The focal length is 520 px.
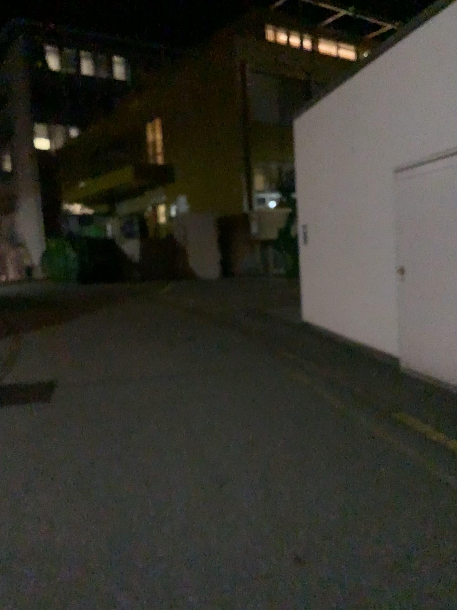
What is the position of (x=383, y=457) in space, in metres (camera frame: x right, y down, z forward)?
(1.05, 1.07, 3.48)

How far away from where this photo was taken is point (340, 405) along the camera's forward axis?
4.54 metres

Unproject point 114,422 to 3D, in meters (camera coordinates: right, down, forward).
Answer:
(-0.93, 1.01, 4.24)

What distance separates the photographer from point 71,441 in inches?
152

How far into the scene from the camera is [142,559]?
2.43 m

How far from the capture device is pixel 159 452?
362cm

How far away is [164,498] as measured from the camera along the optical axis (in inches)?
118

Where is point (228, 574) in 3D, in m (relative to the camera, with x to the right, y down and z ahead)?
(0.00, 1.23, 2.31)

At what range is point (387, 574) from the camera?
228 centimetres

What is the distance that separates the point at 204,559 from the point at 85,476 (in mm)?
1173

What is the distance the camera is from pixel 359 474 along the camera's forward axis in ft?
10.6

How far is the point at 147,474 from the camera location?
330cm

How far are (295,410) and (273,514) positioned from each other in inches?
67.8

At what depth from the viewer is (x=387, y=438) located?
3793mm

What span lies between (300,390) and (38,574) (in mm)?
3085
